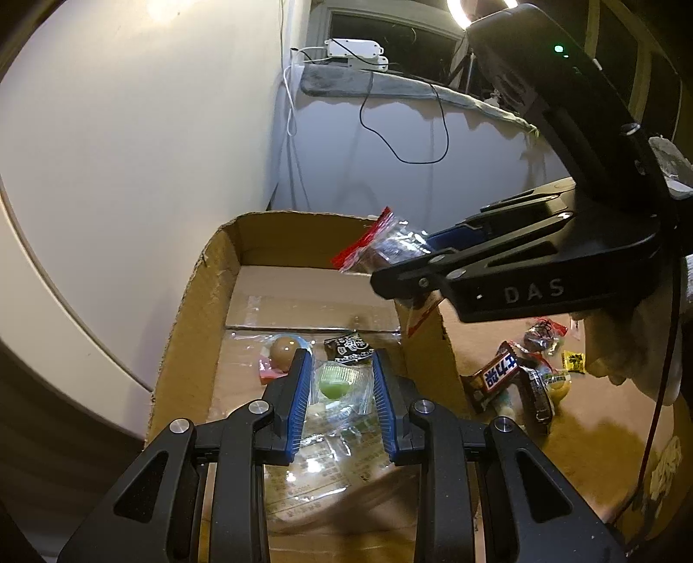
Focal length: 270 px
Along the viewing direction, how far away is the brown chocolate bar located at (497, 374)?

Roughly 19 cm

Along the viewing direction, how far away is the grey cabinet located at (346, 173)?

Roughly 66 cm

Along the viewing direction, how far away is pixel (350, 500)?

Roughly 11 cm

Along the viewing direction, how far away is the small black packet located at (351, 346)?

Roughly 18 cm

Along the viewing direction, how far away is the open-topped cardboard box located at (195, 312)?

Roughly 17 cm

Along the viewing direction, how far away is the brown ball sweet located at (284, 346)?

Roughly 19 cm

